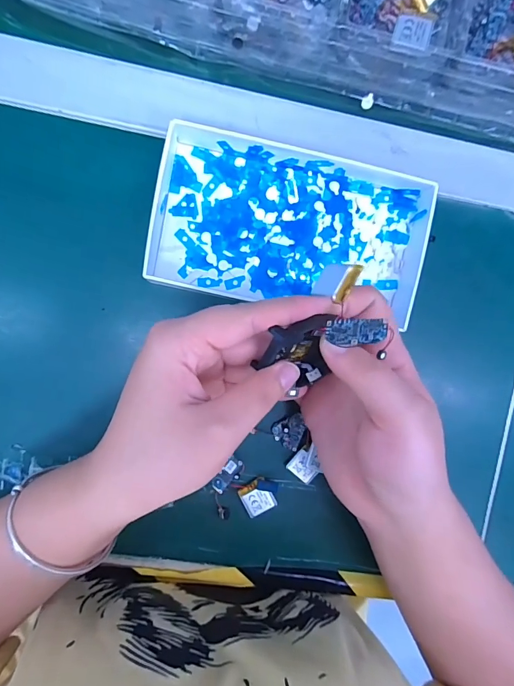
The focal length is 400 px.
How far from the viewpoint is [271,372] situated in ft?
0.625

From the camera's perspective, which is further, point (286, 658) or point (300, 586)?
point (300, 586)

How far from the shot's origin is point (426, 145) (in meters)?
0.294

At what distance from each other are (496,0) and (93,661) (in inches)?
16.77

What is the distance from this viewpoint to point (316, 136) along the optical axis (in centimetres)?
28.3

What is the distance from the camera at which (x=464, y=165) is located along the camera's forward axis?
0.294 metres

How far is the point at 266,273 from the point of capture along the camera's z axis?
27.8cm

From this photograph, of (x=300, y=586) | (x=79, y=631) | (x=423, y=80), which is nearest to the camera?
(x=79, y=631)

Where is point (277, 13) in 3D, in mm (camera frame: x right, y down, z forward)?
(12, -196, 248)

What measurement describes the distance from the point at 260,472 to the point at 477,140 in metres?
0.292

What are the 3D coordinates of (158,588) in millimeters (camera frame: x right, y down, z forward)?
(-67, 169, 262)

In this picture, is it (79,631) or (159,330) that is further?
(79,631)

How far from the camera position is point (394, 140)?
0.291m

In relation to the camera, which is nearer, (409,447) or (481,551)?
(409,447)

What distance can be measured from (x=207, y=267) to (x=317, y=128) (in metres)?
0.122

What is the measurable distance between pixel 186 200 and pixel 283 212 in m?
0.066

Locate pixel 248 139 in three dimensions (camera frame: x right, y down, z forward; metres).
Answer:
(-0.006, -0.129, 0.259)

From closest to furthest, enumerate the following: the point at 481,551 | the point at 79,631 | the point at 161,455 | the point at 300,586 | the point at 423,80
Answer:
the point at 161,455 < the point at 79,631 < the point at 481,551 < the point at 423,80 < the point at 300,586

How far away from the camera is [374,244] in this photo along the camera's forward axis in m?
0.281

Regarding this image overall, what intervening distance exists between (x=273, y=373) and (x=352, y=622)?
0.200 meters

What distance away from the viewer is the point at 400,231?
11.17 inches

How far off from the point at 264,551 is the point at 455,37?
360 millimetres

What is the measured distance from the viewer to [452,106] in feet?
0.905
